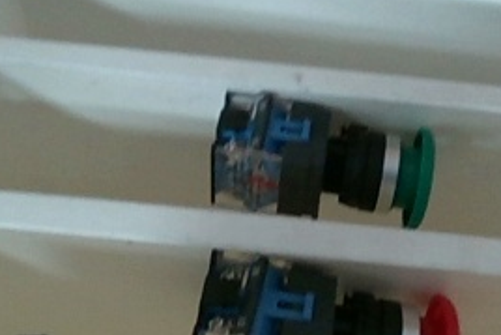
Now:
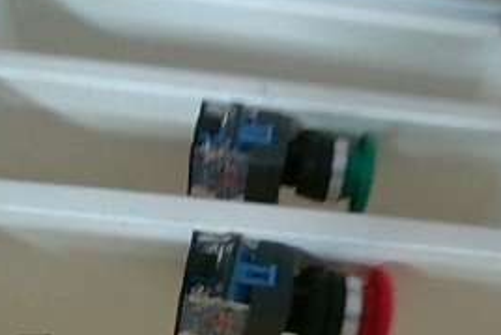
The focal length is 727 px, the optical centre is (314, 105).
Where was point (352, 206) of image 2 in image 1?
[406, 218]
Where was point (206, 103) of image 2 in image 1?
[231, 95]
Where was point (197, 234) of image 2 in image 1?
[216, 255]
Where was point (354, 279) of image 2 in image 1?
[410, 310]
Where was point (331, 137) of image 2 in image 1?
[381, 134]
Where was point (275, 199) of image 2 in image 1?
[314, 209]
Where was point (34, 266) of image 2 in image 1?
[26, 290]
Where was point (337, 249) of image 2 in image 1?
[388, 273]
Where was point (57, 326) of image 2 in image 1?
out of view
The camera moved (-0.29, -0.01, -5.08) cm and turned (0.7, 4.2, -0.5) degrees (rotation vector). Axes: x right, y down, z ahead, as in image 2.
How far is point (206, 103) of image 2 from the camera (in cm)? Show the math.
Match in image 1: (231, 95)
Lens distortion: small
Corrected for the turn = (231, 95) rotated by (-0.7, -4.2, 0.5) degrees = (177, 103)
Disparity in x = 177 - 206 = -29 px
Pixels from centre = 177 - 314 = -137 px
Depth = (focal length · move right - pixels from centre · move ahead) / disparity = (727 · (-0.29) - (-137) · (-5.08)) / (-29) = (-210.83 - 695.96) / (-29) = -906.79 / (-29) = 31.3 cm
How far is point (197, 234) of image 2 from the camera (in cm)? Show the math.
Match in image 1: (216, 255)
Lens distortion: small
Corrected for the turn = (216, 255) rotated by (-0.7, -4.2, 0.5) degrees = (159, 265)
Disparity in x = 159 - 197 = -38 px
Pixels from centre = 159 - 314 = -155 px
Depth = (focal length · move right - pixels from centre · move ahead) / disparity = (727 · (-0.29) - (-155) · (-5.08)) / (-38) = (-210.83 - 787.4) / (-38) = -998.23 / (-38) = 26.3 cm
